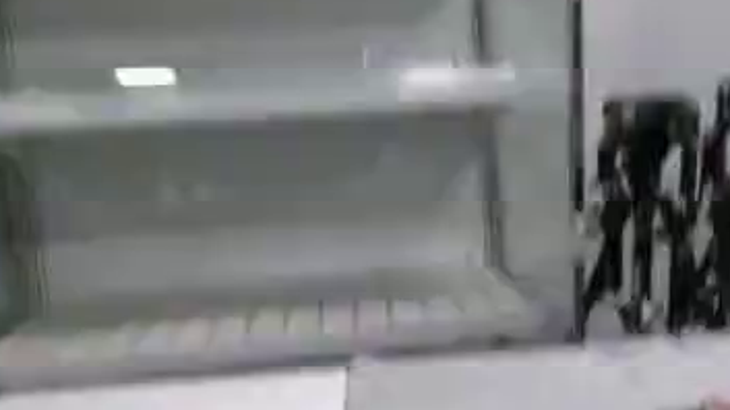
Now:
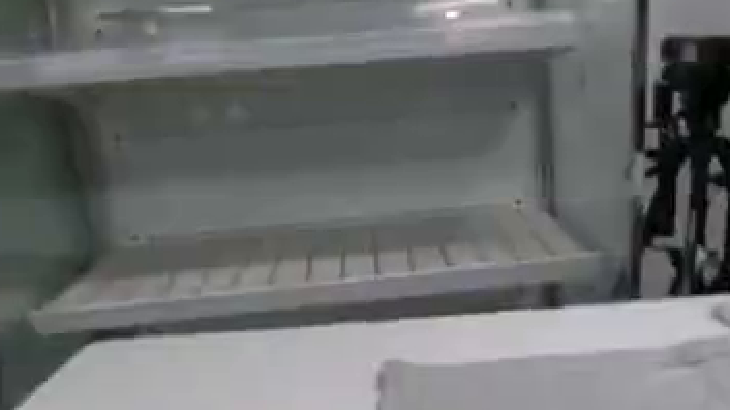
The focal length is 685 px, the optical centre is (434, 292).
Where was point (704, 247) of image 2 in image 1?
[649, 300]
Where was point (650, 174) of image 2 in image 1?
[593, 231]
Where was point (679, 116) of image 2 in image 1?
[622, 172]
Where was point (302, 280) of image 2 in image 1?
[242, 338]
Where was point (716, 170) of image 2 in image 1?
[658, 225]
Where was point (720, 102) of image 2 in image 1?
[660, 158]
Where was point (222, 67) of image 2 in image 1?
[161, 120]
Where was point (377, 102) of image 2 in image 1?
[325, 159]
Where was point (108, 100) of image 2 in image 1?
[48, 154]
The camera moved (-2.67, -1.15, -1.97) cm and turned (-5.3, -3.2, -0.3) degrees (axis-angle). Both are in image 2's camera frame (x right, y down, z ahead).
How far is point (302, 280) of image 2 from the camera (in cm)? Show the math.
In image 1: (242, 338)
Lens distortion: small
Without the rotation = (242, 338) rotated by (5.3, 3.2, 0.3) degrees = (283, 273)
Parallax in x = 283 − 302 = -19 px
Pixels from centre = 283 − 434 = -151 px
Depth = (focal length × move right − pixels from centre × move ahead) / parallax = (685 × (-2.67) − (-151) × (-1.97)) / (-19) = (-1828.95 − 297.47) / (-19) = -2126.42 / (-19) = 111.9 cm
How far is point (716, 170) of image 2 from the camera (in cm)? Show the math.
In image 1: (658, 225)
Lens distortion: small
Without the rotation = (658, 225) rotated by (5.3, 3.2, 0.3) degrees = (705, 160)
Parallax in x = 705 − 716 = -11 px
Pixels from centre = 705 − 434 = 271 px
Depth = (focal length × move right − pixels from centre × move ahead) / parallax = (685 × (-2.67) − 271 × (-1.97)) / (-11) = (-1828.95 − (-533.87)) / (-11) = -1295.08 / (-11) = 117.7 cm
